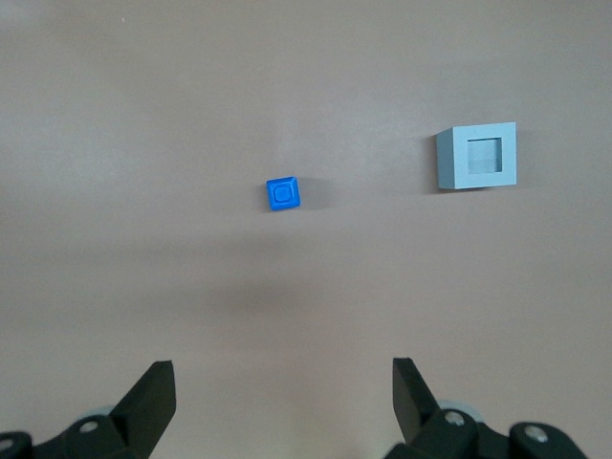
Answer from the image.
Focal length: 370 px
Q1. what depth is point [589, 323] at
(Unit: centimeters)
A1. ~63.0 centimetres

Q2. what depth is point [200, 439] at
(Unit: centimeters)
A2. ~68.4 centimetres

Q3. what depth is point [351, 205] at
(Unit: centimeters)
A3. ~62.6 centimetres

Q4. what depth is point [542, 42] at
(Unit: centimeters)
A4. ~58.6 centimetres

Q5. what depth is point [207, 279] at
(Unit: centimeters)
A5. ~64.9 centimetres

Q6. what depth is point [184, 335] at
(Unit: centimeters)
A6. ~66.1 centimetres

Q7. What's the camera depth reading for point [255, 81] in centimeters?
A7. ~60.8 centimetres

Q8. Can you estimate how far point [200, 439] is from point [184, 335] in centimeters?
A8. ~20.5 centimetres

